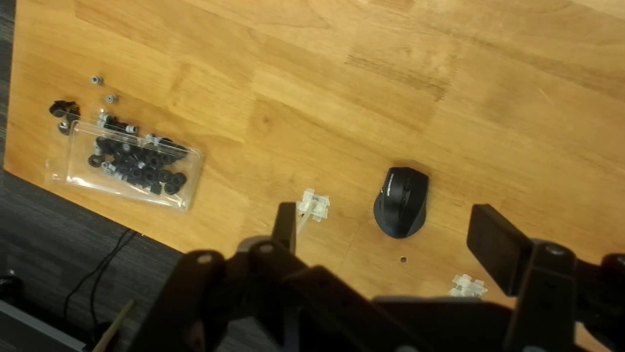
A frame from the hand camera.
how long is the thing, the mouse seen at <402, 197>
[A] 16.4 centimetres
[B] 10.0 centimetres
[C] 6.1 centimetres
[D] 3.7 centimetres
[B]
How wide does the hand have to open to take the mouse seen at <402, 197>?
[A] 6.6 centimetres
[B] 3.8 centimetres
[A]
